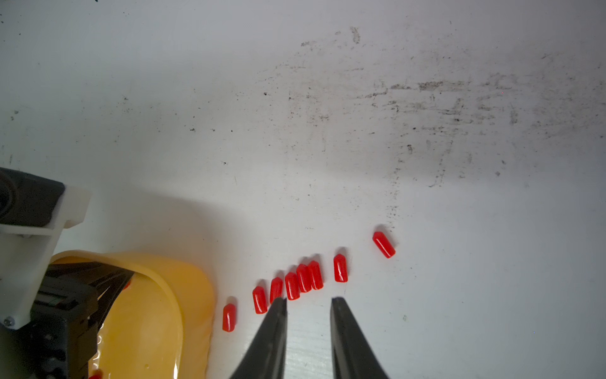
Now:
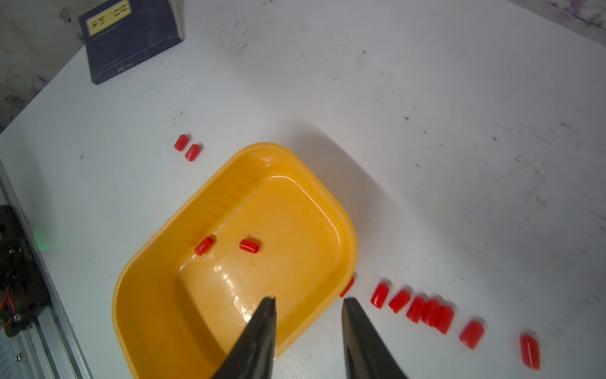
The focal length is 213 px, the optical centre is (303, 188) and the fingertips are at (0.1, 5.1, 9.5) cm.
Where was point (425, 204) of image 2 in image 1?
[249, 190]
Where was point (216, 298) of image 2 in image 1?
out of view
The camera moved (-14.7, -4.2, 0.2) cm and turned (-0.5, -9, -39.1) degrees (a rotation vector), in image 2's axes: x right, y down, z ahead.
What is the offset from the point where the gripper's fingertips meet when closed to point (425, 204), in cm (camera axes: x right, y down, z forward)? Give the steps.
In image 1: (249, 190)
Lens distortion: small
With the camera's turn undone = (249, 190) rotated by (0.5, 9, 39.1) degrees = (292, 165)
Shift in x = 292 - 425 = -133 px
Pixels from centre = 292 - 303 = -11 px
Depth = (focal length * move right - pixels from centre * move ahead) / shift = (213 * (-14.7) - (-11) * 0.2) / (-133) = (-3131.1 - (-2.2)) / (-133) = -3128.9 / (-133) = 23.5 cm
Right of the camera ≈ 13.4 cm
Down from the camera ≈ 1.6 cm
From the fingertips = (right, down, depth) - fingertips = (13.4, 1.6, 23.5) - (0.1, 5.1, 9.5) = (13.3, -3.5, 14.0) cm
Between the fingers? no
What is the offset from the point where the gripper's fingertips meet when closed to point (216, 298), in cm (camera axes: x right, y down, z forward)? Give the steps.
In image 1: out of view, so can't triangulate
Depth by eye ≈ 26.0 cm
Right of the camera ≈ -10.7 cm
Down from the camera ≈ 12.5 cm
From the fingertips = (right, down, depth) - fingertips = (-10.7, 12.5, 26.0) - (0.1, 5.1, 9.5) = (-10.8, 7.4, 16.5) cm
Between the fingers? no
